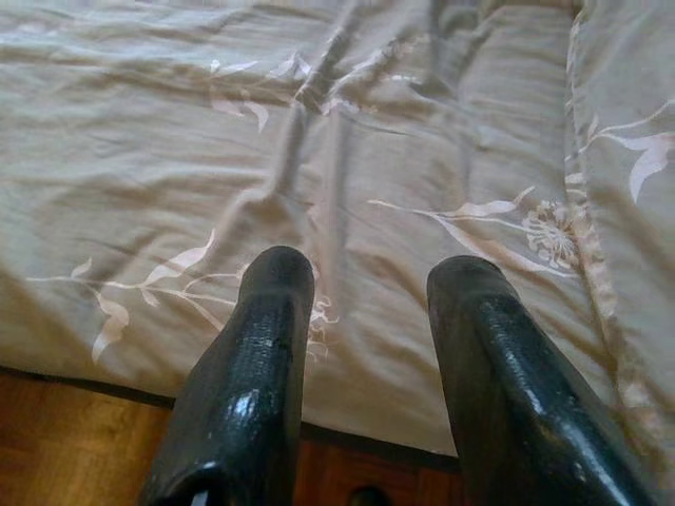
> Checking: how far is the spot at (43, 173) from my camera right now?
39.5 cm
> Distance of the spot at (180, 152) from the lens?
40.1 cm
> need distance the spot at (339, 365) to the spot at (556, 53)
38.1 cm
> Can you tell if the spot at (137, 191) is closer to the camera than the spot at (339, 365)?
nope
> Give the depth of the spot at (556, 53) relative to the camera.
43.2 cm
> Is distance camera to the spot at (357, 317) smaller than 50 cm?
yep
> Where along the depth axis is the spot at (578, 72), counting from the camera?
37.3 cm
